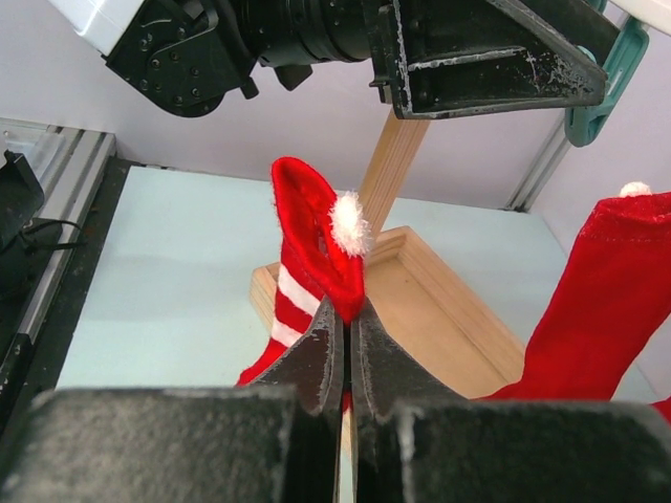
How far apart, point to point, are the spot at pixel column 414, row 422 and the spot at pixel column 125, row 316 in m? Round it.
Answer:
~0.51 m.
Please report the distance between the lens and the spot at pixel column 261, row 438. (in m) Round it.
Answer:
~0.03 m.
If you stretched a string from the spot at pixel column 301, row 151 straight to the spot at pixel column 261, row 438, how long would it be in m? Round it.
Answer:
~0.75 m.
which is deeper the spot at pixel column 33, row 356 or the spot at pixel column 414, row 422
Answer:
The spot at pixel column 33, row 356.
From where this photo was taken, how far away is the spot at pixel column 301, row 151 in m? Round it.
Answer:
~0.76 m.
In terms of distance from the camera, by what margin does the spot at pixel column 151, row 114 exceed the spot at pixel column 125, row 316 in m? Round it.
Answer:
~0.20 m.
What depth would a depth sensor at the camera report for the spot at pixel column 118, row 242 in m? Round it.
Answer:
~0.56 m.
